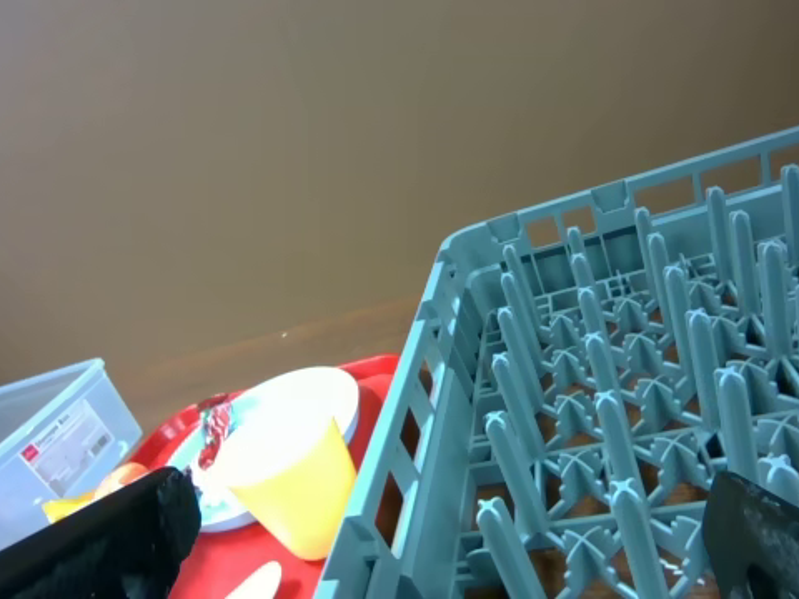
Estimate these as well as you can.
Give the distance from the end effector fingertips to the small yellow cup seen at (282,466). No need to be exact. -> about 23 cm
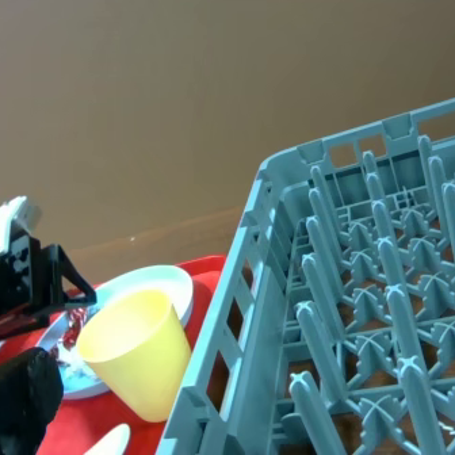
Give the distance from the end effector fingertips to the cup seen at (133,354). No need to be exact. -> about 23 cm
